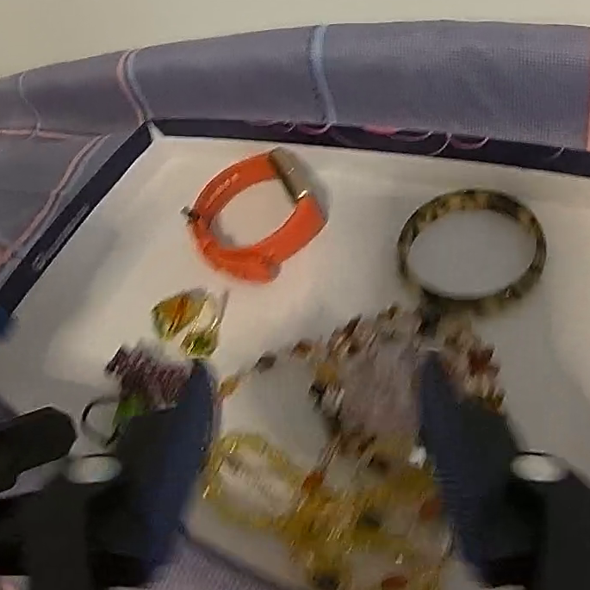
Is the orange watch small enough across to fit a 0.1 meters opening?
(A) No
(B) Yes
B
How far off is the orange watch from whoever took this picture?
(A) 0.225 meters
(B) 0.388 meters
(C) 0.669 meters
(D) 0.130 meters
A
